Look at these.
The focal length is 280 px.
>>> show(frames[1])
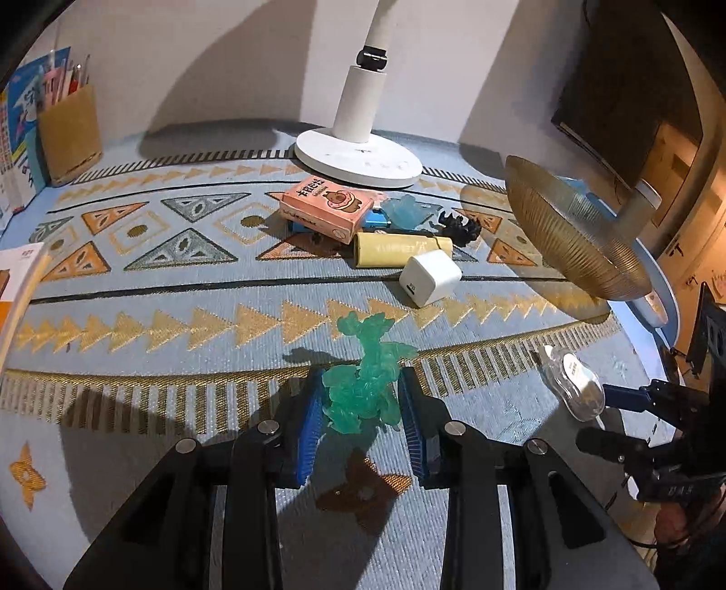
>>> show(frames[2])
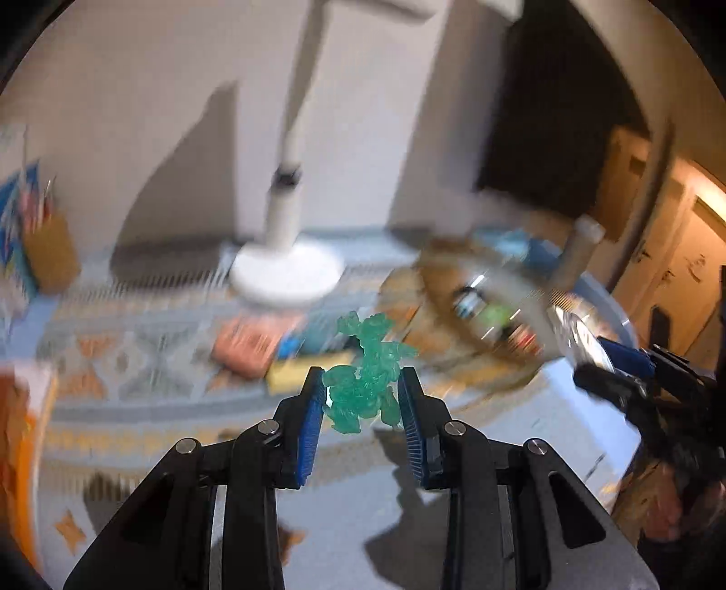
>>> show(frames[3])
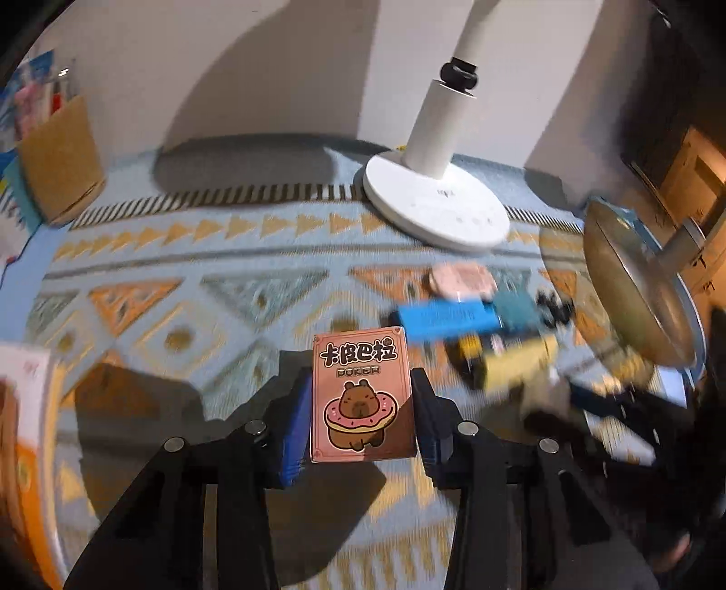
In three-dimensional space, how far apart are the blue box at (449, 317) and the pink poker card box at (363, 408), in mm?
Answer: 93
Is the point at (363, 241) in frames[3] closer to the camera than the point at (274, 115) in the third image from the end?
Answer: yes
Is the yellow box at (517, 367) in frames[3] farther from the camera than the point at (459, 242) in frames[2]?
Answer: no
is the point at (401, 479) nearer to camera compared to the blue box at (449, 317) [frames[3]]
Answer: yes
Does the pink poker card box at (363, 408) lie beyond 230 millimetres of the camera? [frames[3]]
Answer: no
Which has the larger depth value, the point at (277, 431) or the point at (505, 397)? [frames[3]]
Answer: point at (505, 397)
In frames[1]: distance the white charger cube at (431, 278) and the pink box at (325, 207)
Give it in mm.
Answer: 83
